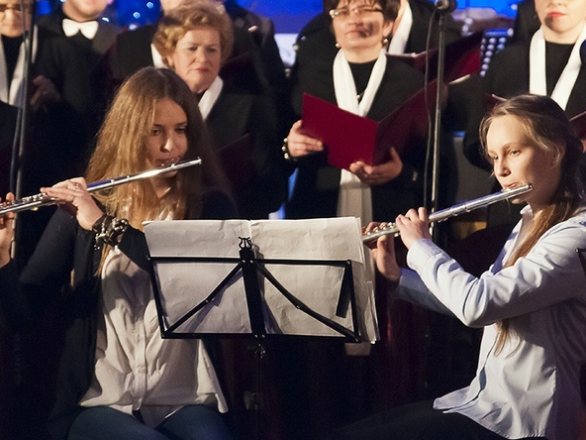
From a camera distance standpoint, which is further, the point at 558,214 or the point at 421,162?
the point at 421,162

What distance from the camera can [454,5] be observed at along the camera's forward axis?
21.4ft

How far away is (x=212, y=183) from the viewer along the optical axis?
20.8ft

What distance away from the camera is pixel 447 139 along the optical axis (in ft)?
23.7

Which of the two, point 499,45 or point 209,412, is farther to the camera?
point 499,45

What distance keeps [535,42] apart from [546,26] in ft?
0.22

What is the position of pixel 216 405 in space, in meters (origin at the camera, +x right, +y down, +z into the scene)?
(-0.21, 0.52, 5.81)

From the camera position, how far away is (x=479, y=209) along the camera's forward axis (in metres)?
7.11

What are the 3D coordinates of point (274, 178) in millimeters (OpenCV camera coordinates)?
(-64, -143, 7247)

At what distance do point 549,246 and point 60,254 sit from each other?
149cm

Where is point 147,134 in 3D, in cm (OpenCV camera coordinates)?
(-44, -26, 626)

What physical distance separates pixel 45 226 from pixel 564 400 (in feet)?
8.77

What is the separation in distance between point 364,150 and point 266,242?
1.52 metres

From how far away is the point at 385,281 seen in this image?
275 inches

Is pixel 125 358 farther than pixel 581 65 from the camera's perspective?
No

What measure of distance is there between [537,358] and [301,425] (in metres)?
1.87

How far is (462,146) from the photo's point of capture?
724cm

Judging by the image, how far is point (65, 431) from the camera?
18.4 feet

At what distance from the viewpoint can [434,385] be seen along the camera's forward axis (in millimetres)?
6965

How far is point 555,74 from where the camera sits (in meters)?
7.02

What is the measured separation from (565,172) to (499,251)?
1.32m
